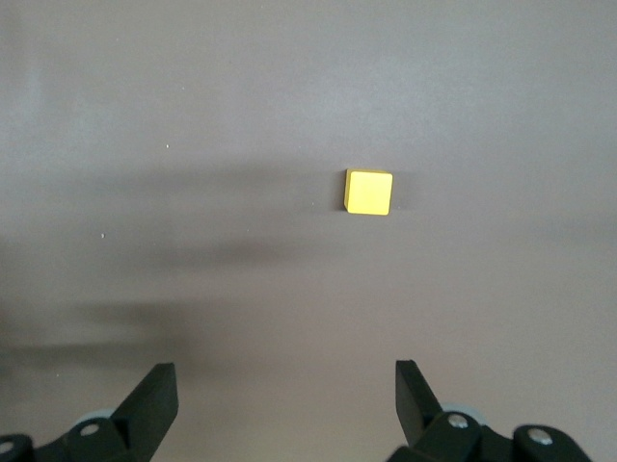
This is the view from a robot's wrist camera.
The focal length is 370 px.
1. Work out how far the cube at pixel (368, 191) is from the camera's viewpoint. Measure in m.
The cube at pixel (368, 191) sits about 0.442 meters away.
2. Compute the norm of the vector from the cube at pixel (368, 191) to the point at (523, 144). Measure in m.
My estimate is 0.213 meters.
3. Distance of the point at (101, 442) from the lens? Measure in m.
Looks like 0.098 meters.
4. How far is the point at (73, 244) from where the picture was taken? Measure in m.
The point at (73, 244) sits about 0.503 meters away.
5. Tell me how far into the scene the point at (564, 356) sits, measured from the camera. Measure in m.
I'd say 0.544 meters.
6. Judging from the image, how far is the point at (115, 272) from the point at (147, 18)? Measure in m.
It's about 0.328 meters.
